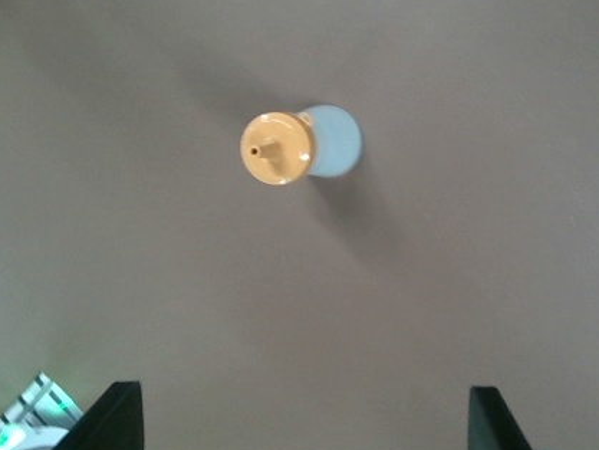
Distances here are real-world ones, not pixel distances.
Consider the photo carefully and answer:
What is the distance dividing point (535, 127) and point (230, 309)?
36.6 centimetres

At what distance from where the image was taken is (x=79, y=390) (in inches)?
27.45

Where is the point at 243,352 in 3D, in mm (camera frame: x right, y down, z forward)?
(-60, 139, 623)

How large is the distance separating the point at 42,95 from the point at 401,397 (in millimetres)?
513

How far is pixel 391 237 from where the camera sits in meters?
0.552

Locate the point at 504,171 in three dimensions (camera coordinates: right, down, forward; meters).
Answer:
(0.194, -0.050, 0.509)

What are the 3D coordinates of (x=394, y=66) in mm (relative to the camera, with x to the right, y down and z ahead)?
(91, -152, 521)

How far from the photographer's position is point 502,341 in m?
0.538

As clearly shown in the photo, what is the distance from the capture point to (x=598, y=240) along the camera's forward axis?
495mm

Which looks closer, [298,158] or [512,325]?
[298,158]

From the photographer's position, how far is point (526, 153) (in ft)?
1.641

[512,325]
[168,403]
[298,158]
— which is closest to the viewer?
[298,158]

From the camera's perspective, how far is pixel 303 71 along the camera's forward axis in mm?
547

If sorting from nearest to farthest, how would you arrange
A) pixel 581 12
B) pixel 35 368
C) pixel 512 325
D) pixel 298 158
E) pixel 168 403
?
pixel 298 158
pixel 581 12
pixel 512 325
pixel 168 403
pixel 35 368

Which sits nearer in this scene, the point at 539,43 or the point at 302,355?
the point at 539,43

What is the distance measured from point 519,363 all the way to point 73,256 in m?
0.502

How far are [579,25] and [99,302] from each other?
583 mm

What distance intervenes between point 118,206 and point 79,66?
158 mm

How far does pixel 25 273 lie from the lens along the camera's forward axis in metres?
0.689

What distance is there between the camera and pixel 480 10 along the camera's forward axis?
48.9 centimetres

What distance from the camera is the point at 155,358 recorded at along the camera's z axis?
658 mm

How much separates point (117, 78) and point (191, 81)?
88 mm

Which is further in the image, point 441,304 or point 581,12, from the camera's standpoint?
point 441,304
